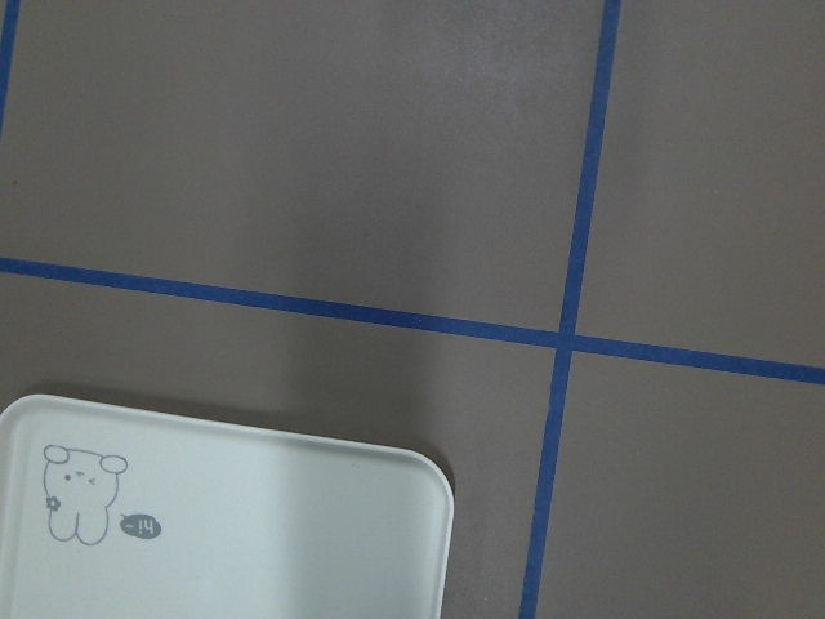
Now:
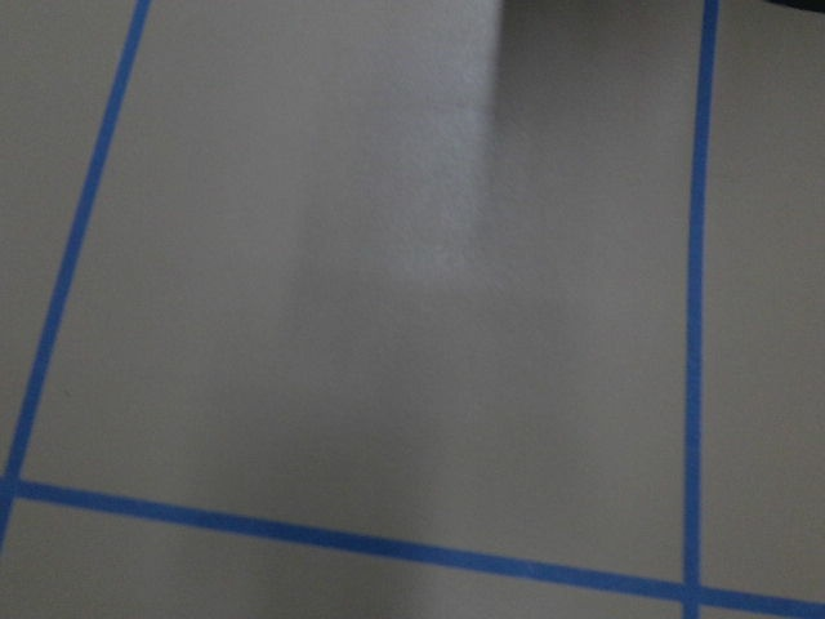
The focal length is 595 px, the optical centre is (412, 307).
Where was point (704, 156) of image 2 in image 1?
out of view
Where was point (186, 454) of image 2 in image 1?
[122, 234]
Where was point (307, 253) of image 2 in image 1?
[216, 41]
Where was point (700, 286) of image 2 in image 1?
[609, 54]
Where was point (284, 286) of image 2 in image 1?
[196, 76]
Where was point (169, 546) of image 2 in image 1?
[115, 311]
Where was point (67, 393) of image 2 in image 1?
[17, 185]
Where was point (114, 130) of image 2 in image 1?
out of view
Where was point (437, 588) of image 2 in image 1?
[343, 343]
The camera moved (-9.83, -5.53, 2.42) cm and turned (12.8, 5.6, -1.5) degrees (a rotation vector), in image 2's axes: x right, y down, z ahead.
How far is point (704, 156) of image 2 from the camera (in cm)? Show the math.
Same point in image 1: out of view, so can't triangulate
Depth ≈ 40.5 cm
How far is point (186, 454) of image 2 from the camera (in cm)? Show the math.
Same point in image 1: (122, 234)
Lens distortion: small
Corrected for the turn = (122, 234) rotated by (-12.8, -5.6, 1.5) degrees = (48, 358)
Disparity in x = 48 - 186 = -138 px
Pixels from centre = 48 - 412 = -364 px
Depth = (focal length × move right - pixels from centre × move ahead) / disparity = (595 × (-9.83) - (-364) × 2.42) / (-138) = (-5848.85 - (-880.88)) / (-138) = -4967.97 / (-138) = 36.0 cm
